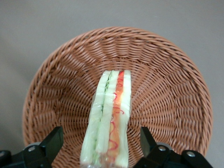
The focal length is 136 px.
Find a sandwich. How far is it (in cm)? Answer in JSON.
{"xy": [110, 118], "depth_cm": 16.1}
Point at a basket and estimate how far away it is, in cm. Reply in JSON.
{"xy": [168, 90], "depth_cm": 25.1}
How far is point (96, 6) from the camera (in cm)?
24.6
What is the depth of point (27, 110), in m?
0.202
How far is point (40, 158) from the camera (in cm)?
9.1
